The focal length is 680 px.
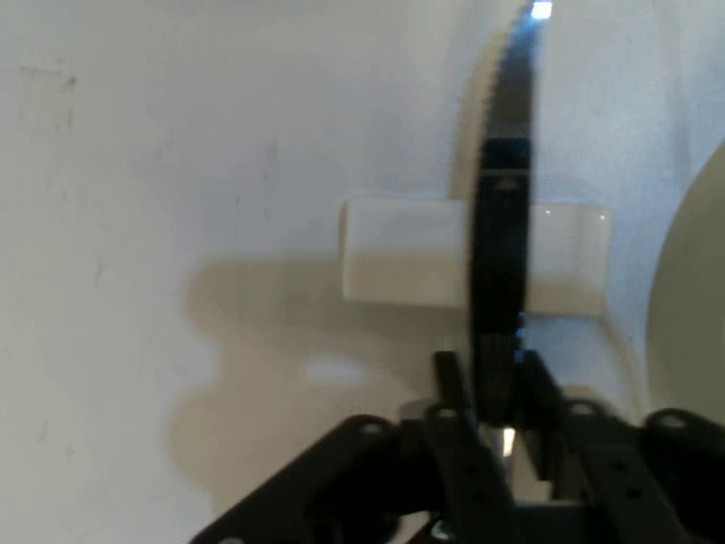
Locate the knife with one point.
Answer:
(503,214)

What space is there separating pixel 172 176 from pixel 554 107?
120 mm

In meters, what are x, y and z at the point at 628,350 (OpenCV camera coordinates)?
(0.079, 0.024, 0.206)

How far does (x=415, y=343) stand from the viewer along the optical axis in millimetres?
214

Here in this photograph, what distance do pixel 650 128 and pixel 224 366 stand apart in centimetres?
14.9

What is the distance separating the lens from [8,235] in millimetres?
228

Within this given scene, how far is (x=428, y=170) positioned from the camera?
21.0cm

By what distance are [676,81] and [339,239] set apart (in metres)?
0.11

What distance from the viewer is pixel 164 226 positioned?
0.22 meters

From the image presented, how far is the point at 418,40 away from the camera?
0.21 m

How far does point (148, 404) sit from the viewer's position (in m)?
0.23

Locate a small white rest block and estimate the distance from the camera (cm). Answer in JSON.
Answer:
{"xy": [397, 266], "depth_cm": 20.1}

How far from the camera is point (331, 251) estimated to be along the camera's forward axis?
0.21 meters

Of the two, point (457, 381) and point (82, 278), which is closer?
point (457, 381)

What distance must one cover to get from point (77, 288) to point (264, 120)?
8.3 centimetres

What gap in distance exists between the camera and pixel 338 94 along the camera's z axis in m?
0.21

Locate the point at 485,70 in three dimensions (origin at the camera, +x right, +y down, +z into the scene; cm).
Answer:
(3.7, -6.0, 20.6)

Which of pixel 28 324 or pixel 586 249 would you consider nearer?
pixel 586 249

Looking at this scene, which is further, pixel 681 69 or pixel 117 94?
pixel 117 94
